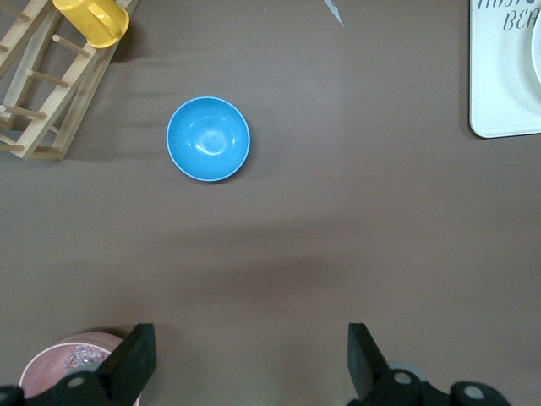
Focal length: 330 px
Question: teleop here, will the blue bowl at 207,128 fit between the pads at 300 millimeters open? Reply YES or NO.
Answer: YES

Question: Checking: how far is the blue bowl at 207,128 from my camera right now? No need to be exact.
Answer: ~557 millimeters

